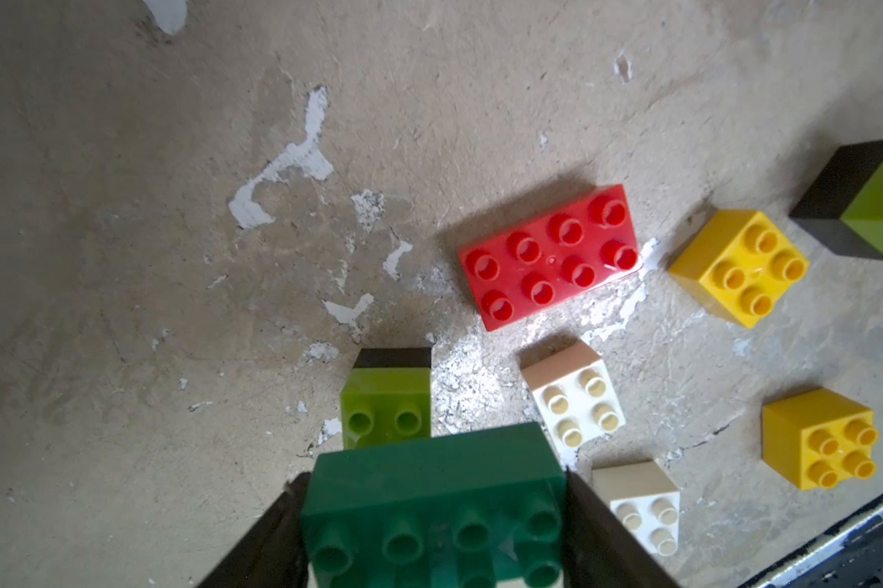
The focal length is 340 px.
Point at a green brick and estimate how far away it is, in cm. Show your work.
Pixel: (431, 515)
Opposite edges: (304, 541), (564, 502)
Apparent size = √((564 - 304)² + (541 - 502)²) = 263 px
Physical size ≈ 6.0 cm
Distance from the camera = focal length × physical size / apparent size = 340 × 6.0 / 263 = 7.8 cm
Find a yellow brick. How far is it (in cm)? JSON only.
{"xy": [739, 265], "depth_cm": 12.9}
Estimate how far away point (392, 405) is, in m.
0.118
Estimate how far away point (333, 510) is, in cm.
7.6
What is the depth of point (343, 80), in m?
0.130
